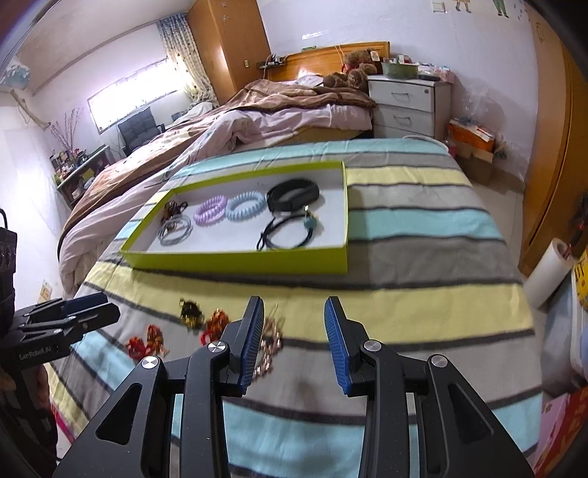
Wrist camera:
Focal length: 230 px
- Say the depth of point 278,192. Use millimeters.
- Close to 282mm.
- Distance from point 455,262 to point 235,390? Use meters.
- Close to 0.193m.
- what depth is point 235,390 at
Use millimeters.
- Looks like 65mm.
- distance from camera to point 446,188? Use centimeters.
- About 23.6cm.
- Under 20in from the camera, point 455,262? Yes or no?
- Yes.
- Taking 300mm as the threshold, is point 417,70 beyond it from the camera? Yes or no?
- Yes.
